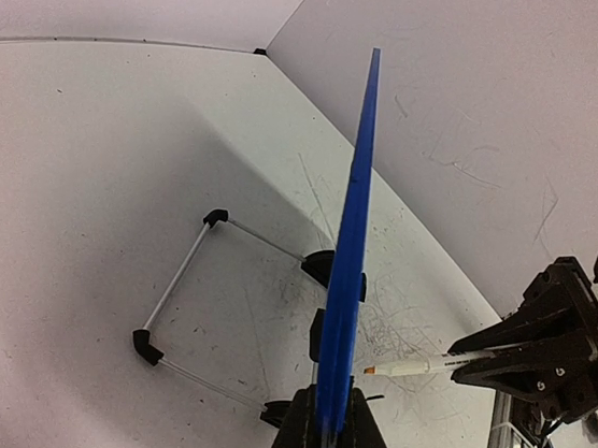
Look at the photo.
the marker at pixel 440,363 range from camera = 18.5 centimetres
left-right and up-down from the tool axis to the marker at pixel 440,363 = right 5.9 centimetres, down 6.7 centimetres
